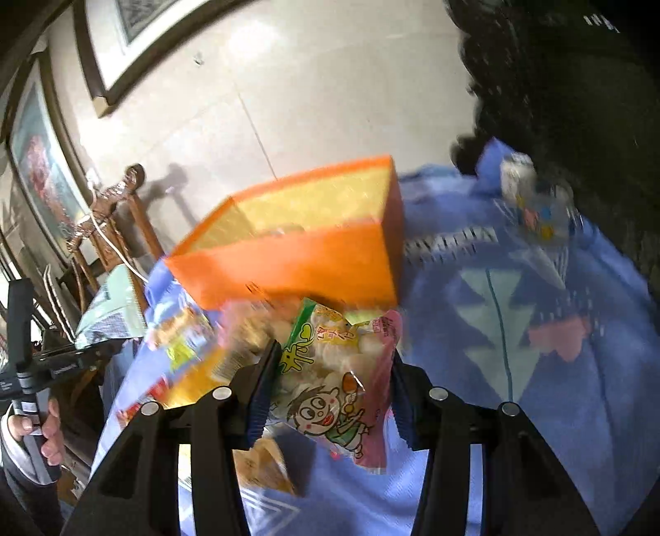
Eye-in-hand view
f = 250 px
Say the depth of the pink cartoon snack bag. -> Around 92 millimeters
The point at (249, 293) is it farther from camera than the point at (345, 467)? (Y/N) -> Y
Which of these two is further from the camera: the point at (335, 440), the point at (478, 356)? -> The point at (478, 356)
